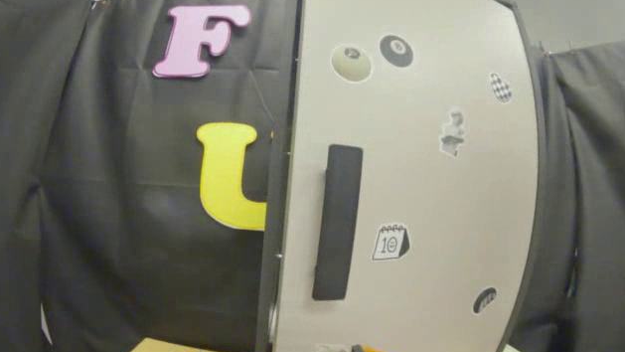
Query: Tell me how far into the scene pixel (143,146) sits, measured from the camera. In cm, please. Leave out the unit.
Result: 83.1
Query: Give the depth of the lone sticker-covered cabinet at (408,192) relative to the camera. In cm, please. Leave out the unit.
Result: 34.6
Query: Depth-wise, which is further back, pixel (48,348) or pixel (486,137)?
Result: pixel (48,348)
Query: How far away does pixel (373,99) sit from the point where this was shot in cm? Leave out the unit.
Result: 33.9
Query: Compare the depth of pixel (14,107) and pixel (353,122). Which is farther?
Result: pixel (14,107)
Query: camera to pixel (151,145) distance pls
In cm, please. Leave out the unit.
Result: 83.4
